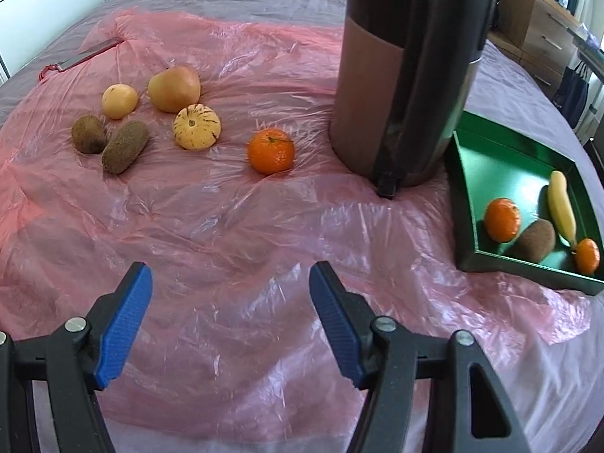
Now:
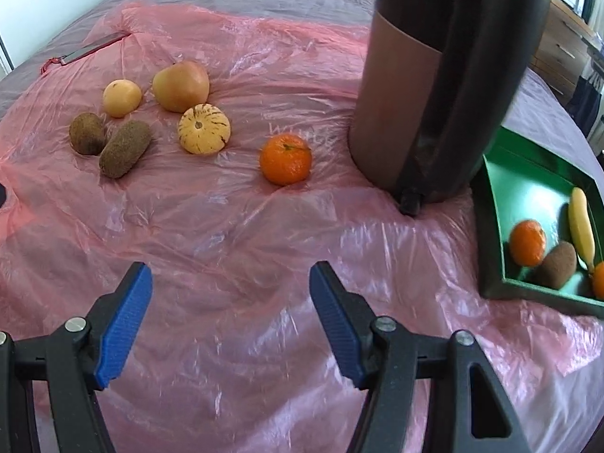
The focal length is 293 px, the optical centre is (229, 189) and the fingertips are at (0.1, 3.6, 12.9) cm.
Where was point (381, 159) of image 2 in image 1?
[358, 149]
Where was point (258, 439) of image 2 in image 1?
[254, 398]
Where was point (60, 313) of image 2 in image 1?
[71, 293]
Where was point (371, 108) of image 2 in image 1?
[347, 104]
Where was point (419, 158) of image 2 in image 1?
[388, 145]
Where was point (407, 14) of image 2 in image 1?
[374, 18]
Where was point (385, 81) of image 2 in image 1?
[357, 79]
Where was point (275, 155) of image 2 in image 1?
[261, 147]
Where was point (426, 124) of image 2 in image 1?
[394, 115]
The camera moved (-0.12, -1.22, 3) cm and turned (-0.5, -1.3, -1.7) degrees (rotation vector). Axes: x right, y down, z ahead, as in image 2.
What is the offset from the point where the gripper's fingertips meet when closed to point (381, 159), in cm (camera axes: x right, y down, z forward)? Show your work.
Match in image 1: (358, 149)
Lens distortion: too large to triangulate
Depth ≈ 24.2 cm
Right of the camera ≈ 13.9 cm
Down from the camera ≈ -2.7 cm
Offset = (right, down, depth) − fingertips = (13.9, -2.7, 24.2) − (0.1, 3.6, 12.9) = (13.8, -6.3, 11.3) cm
Is that point where the fingertips would close? no
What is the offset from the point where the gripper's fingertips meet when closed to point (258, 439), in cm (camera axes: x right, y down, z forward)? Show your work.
Match in image 1: (254, 398)
Lens distortion: too large to triangulate
Depth ≈ 12.4 cm
Right of the camera ≈ 1.7 cm
Down from the camera ≈ 14.7 cm
Offset = (right, down, depth) − fingertips = (1.7, 14.7, 12.4) − (0.1, 3.6, 12.9) = (1.6, 11.1, -0.5) cm
Is that point where the fingertips would close? no
